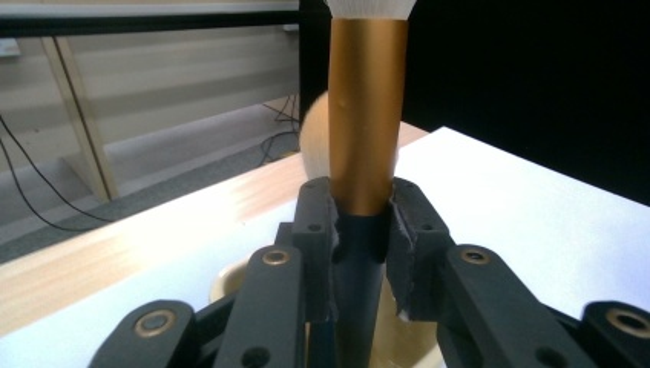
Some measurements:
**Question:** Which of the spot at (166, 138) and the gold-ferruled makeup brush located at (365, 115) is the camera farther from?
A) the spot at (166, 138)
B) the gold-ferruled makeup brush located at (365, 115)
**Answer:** A

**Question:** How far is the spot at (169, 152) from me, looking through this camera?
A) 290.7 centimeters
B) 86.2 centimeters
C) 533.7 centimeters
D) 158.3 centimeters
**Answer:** D

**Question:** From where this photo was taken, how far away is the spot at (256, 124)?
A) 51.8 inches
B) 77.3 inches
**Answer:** B

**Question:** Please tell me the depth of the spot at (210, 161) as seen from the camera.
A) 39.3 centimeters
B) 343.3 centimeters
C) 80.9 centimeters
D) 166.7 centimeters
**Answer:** D

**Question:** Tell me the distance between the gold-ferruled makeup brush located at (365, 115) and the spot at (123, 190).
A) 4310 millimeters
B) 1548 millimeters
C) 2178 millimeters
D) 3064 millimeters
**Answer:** B

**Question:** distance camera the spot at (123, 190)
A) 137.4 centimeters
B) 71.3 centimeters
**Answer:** A

